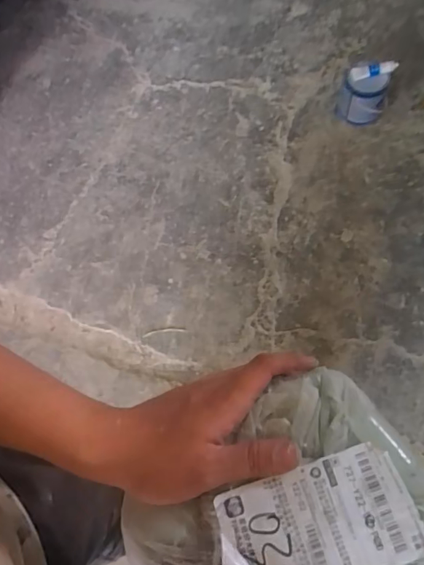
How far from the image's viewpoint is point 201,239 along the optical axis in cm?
158.1

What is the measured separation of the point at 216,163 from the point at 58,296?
77.2 cm

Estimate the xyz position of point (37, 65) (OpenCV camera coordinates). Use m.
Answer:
(-0.833, -1.039, 2.110)

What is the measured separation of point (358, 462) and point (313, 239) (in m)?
1.27

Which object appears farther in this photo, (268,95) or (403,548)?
(268,95)

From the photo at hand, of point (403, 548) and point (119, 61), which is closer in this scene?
point (403, 548)

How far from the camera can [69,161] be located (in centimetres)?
176.9

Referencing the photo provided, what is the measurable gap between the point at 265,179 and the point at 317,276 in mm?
440

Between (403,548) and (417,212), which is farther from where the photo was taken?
(417,212)

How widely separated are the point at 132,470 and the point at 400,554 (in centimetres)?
18.1

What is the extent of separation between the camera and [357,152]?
1.65 meters

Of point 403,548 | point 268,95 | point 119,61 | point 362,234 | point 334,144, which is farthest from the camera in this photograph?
point 119,61

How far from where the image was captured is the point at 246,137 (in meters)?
1.78

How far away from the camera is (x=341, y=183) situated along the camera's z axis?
160.2 cm

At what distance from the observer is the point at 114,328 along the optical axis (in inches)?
58.00

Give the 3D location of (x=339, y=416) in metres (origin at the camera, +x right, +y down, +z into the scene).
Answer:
(0.092, 0.096, 0.318)

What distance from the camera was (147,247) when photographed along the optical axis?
5.252 ft

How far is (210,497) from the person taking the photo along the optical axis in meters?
0.30

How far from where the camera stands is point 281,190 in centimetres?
162.4

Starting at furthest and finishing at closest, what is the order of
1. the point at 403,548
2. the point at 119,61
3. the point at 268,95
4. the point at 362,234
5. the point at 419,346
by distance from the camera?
the point at 119,61 > the point at 268,95 > the point at 362,234 > the point at 419,346 > the point at 403,548

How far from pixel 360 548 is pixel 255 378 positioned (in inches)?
4.93

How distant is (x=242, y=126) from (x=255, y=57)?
40.6 cm

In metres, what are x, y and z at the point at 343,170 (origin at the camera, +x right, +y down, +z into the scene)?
(0.483, -0.413, 1.624)
